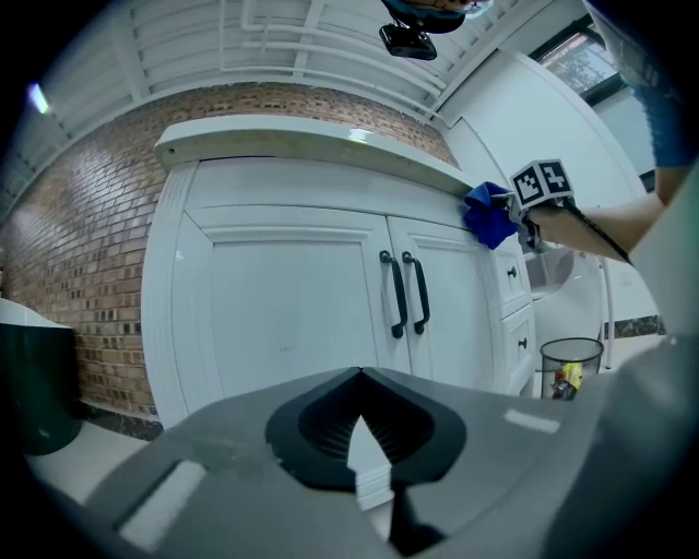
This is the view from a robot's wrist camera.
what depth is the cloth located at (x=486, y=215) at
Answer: about 303 millimetres
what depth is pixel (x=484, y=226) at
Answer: about 316 millimetres
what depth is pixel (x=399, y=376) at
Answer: about 90 millimetres
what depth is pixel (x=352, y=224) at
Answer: about 220 millimetres
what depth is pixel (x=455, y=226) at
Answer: about 308 millimetres
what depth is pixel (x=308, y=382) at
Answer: about 81 millimetres
